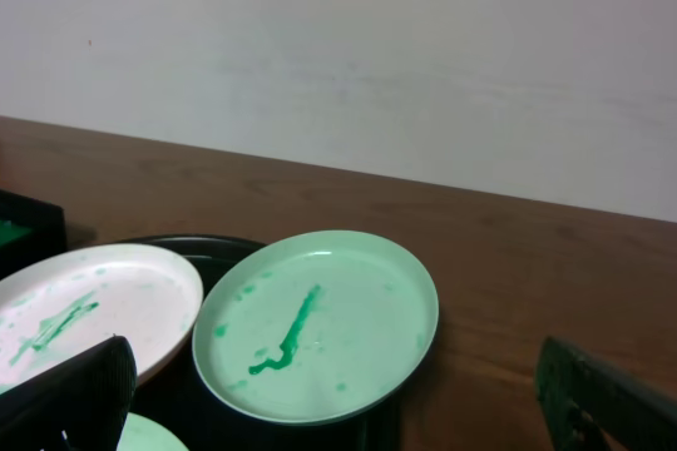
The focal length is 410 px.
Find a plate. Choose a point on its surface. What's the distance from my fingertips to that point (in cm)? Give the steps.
Where the fingertips would meet: at (327, 373), depth: about 9.5 cm
Plate: at (316, 323), depth: about 31.9 cm
Forward = object depth - fingertip depth = 31.9 - 9.5 = 22.4 cm
Right of the fingertips: about -0.9 cm
Down from the fingertips: about 4.3 cm
Total distance = sqrt(forward^2 + right^2 + down^2) = sqrt(22.4^2 + (-0.9)^2 + 4.3^2) = 22.8 cm
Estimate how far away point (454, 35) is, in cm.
51.3
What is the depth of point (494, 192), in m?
0.583
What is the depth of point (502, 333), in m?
0.342
